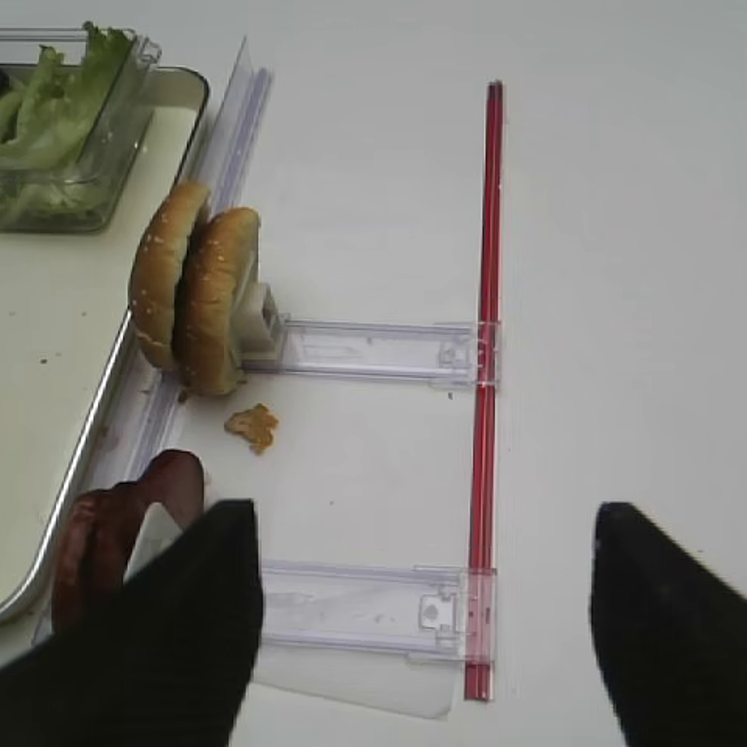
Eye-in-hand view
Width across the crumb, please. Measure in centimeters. 2.4
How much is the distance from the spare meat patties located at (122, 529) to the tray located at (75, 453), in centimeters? 7.8
